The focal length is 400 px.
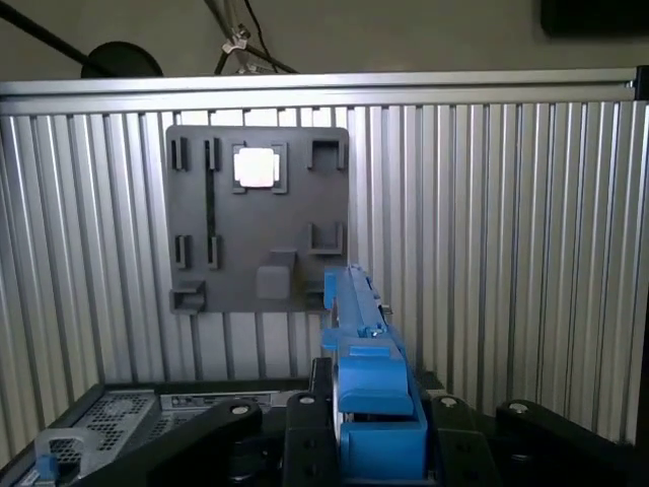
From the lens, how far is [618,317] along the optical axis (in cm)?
51.0

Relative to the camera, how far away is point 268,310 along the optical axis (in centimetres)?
48.1

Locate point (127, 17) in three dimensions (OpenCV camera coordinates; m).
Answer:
(-0.578, -0.680, 1.167)

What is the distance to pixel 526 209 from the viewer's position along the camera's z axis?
0.489 metres

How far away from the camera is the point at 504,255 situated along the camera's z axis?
0.494 metres

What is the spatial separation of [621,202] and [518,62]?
94.4 centimetres

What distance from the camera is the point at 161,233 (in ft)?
1.529

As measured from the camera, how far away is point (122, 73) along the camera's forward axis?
1.141 meters

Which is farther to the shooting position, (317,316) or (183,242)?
(317,316)

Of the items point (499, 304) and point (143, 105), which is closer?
point (143, 105)

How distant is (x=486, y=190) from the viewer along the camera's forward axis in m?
0.489

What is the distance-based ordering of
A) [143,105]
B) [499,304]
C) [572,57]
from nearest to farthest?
[143,105] < [499,304] < [572,57]

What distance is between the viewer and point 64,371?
18.87 inches

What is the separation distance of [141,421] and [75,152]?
310 mm

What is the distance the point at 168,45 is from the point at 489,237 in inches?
44.17

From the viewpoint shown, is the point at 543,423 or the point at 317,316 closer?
the point at 543,423

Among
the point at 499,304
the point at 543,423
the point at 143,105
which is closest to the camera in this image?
the point at 543,423

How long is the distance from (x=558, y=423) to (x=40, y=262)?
53.1 cm

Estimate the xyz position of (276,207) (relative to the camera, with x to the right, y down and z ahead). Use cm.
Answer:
(-5.5, -4.8, 46.4)

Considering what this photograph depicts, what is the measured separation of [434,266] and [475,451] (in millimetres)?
415

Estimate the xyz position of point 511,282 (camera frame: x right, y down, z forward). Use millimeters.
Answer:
(234, 42, 499)

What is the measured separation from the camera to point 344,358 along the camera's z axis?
11.9 cm

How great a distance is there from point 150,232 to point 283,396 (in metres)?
0.249
